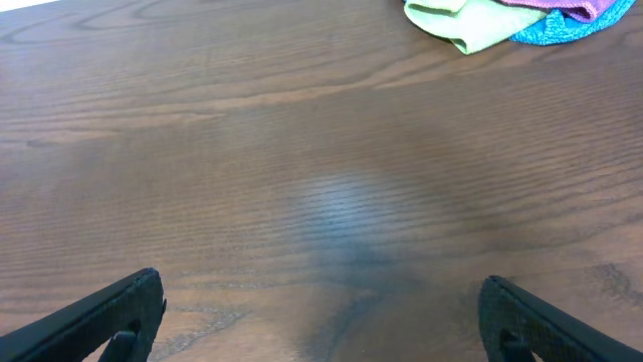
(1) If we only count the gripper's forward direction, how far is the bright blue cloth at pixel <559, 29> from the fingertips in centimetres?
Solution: In the pointing direction, the distance still to close between the jaws and the bright blue cloth at pixel <559, 29> is 24.4 cm.
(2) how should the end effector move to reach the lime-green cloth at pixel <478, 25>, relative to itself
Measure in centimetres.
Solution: My fingers reach the lime-green cloth at pixel <478, 25> once I move 14.6 cm right, 7.7 cm up and 26.0 cm forward.
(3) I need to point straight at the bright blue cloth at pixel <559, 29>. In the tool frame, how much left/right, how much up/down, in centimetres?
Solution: Aligning the claw with the bright blue cloth at pixel <559, 29> in the gripper's frame takes 21.1 cm right and 7.3 cm up.
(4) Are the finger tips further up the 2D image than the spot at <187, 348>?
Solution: Yes.
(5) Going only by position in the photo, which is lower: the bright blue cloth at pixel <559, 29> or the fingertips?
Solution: In the photo, the fingertips appear lower than the bright blue cloth at pixel <559, 29>.
